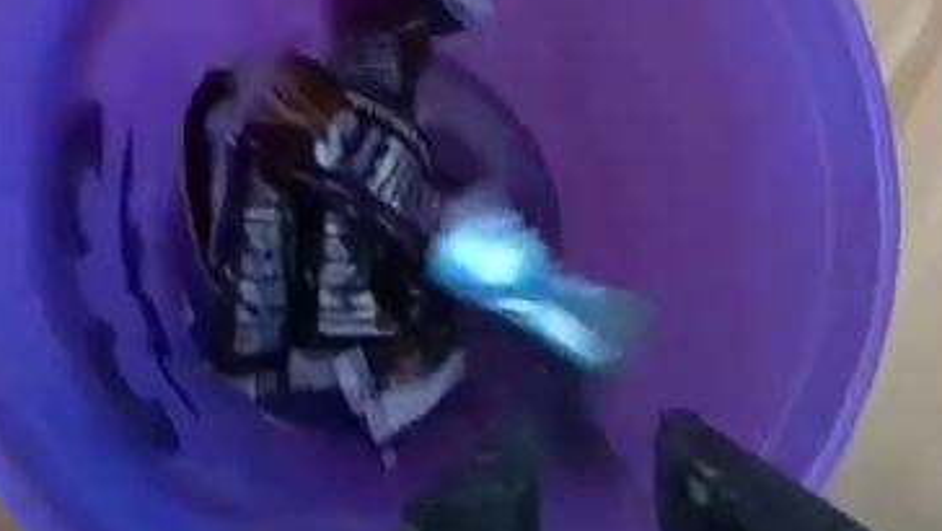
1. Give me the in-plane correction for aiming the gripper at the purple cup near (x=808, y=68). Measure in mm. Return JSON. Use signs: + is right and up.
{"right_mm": 38, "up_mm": 45}
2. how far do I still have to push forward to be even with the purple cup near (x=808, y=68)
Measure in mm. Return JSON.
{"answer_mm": 53}
